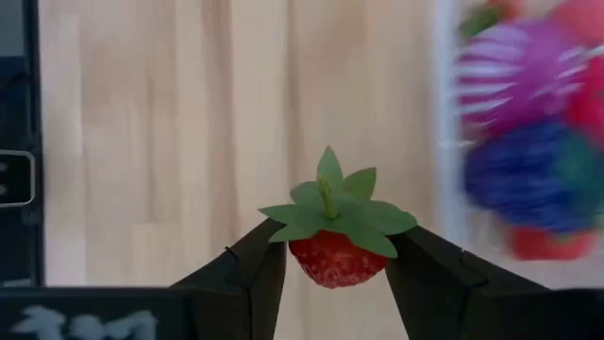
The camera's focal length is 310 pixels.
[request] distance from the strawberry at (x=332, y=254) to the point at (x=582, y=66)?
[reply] around 0.142 m
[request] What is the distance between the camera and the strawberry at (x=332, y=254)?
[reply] around 0.081 m
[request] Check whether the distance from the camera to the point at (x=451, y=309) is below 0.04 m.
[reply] no
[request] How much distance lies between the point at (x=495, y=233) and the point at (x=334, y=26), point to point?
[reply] around 0.160 m
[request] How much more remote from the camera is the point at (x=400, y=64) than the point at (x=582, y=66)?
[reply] around 0.056 m
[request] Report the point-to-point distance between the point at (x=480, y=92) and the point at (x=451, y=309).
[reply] around 0.114 m
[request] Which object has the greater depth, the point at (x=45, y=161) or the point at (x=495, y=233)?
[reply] the point at (x=45, y=161)
